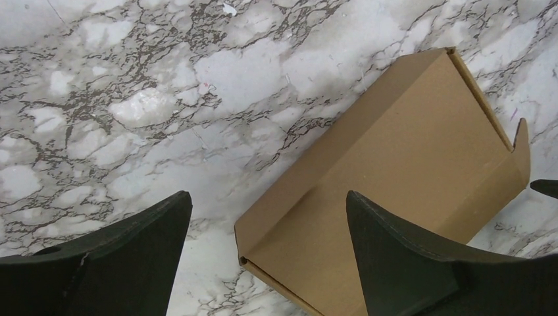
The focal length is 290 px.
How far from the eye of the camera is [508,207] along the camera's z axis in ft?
0.921

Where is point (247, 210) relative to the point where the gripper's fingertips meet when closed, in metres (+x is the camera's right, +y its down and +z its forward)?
(-0.019, 0.019, 0.067)

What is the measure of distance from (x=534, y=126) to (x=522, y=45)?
0.252ft

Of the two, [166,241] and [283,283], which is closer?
[166,241]

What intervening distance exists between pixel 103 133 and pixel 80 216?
61 mm

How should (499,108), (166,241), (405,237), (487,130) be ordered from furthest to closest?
(499,108), (487,130), (166,241), (405,237)

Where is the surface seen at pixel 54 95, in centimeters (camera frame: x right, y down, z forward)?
(-13.8, -4.0, 17.1)

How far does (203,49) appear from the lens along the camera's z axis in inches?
7.21

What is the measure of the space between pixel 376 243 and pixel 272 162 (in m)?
0.119

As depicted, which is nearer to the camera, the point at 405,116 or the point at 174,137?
the point at 405,116

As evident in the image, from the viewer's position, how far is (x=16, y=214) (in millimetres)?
182

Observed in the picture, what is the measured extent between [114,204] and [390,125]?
189 mm

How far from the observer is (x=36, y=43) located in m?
0.162

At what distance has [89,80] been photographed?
6.81 inches

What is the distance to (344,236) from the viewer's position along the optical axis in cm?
18.2

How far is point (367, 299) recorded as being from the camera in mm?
117

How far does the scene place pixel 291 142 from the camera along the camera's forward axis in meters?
0.212

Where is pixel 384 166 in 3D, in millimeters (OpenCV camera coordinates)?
(64, 3, 176)

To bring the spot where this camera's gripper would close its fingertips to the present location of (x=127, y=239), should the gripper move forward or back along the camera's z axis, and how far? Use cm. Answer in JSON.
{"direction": "back", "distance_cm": 6.2}

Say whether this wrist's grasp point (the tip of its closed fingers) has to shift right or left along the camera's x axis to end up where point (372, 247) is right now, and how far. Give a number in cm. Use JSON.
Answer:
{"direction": "right", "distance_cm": 4.2}

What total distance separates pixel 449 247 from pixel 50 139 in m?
0.217

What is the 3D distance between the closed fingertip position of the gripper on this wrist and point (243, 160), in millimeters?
65

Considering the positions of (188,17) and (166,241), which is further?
(188,17)

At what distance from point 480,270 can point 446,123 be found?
0.491 ft

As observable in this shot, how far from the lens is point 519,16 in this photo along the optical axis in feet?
0.752

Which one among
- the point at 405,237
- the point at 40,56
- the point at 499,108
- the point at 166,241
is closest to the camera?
the point at 405,237

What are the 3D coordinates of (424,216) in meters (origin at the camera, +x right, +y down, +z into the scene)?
(0.097, 0.037, 0.193)
